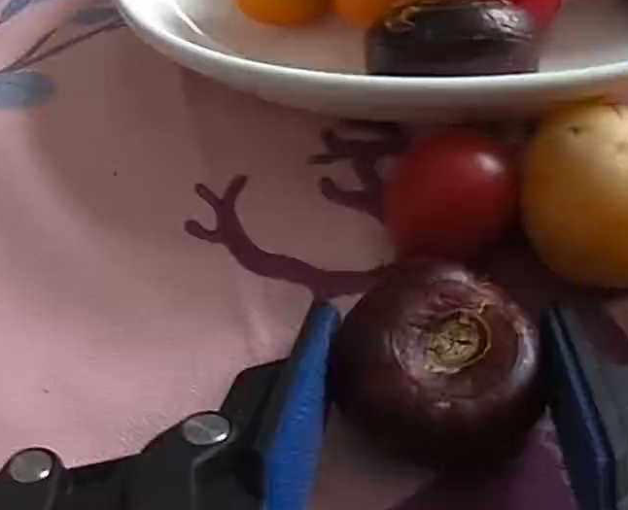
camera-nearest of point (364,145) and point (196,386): Point (196,386).
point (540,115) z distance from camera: 12.5 cm.
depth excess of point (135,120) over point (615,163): 8.0 cm.
